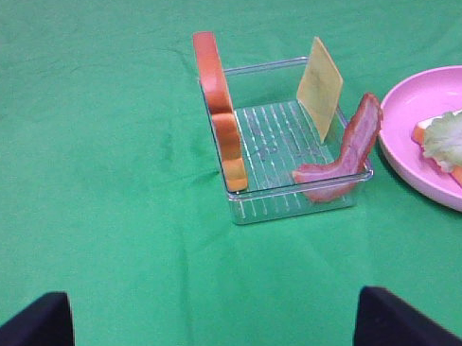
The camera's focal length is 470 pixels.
Q1. sideways offset the green cloth located at x=100, y=231 vs gripper
I need it in millimetres. Just the number. Use signs: + is left.
A1. +104

Q2. What forward advance puts the fingertips level with the green cloth located at x=100, y=231, in millimetres? Just the number.
A2. 315

